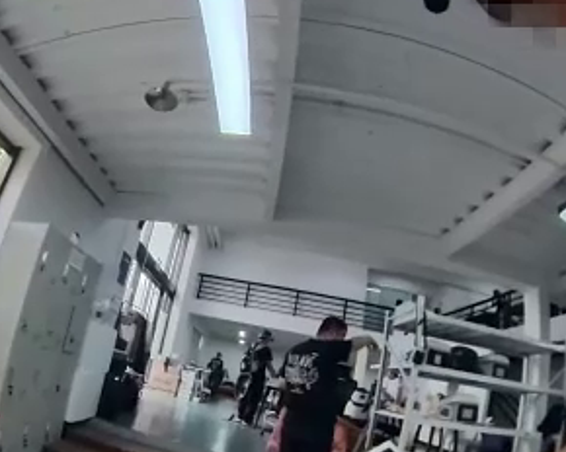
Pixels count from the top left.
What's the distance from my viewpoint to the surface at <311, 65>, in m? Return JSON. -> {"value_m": 1.93}
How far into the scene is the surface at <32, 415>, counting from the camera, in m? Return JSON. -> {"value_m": 1.31}
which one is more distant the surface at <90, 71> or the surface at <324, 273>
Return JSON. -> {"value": "surface at <324, 273>"}
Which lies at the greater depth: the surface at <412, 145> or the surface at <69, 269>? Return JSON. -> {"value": "surface at <412, 145>"}
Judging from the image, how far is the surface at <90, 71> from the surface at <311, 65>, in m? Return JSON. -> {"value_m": 1.50}
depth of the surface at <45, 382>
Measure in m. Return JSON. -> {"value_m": 1.52}
